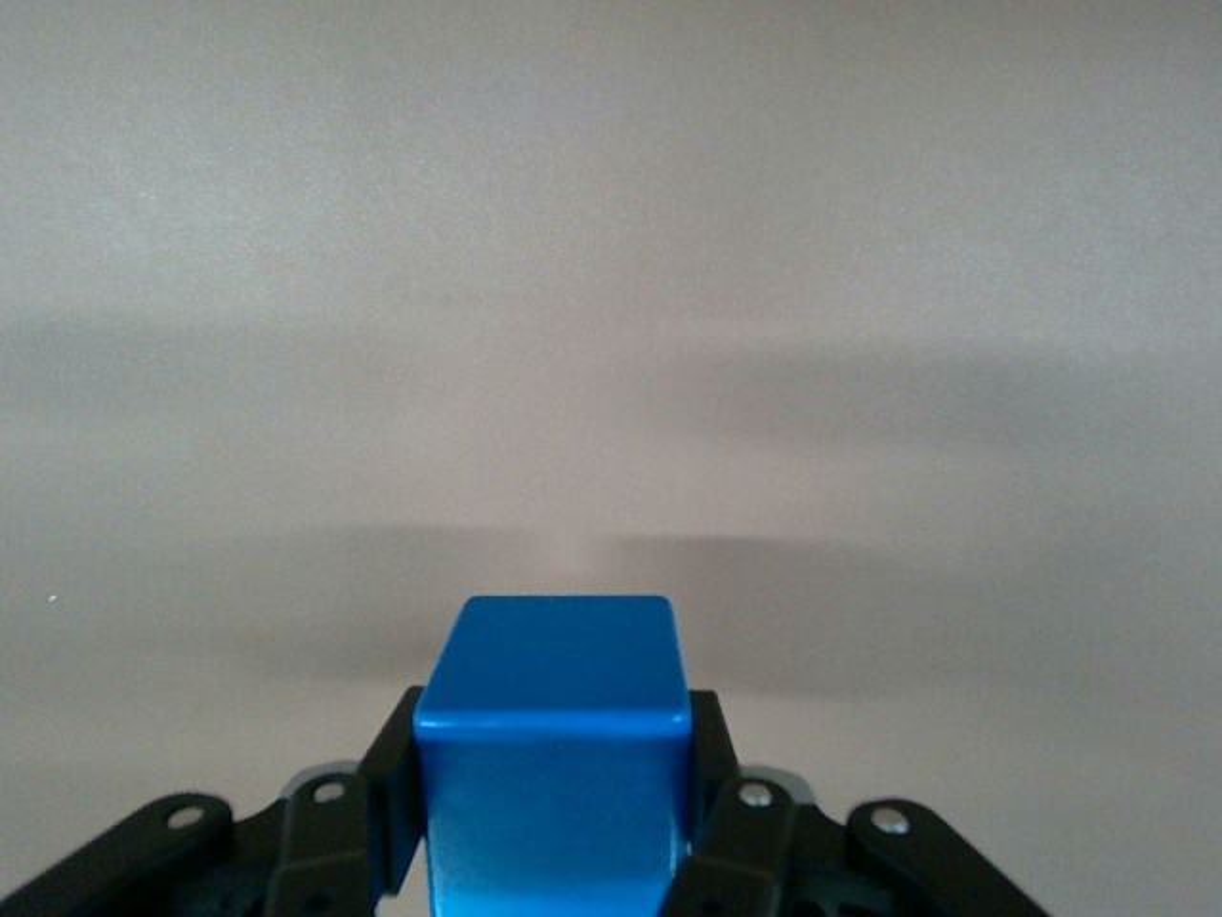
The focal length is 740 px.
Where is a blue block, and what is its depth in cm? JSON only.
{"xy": [552, 767], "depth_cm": 13.5}
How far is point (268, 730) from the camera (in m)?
0.282
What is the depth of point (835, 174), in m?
0.234
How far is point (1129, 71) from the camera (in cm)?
22.7
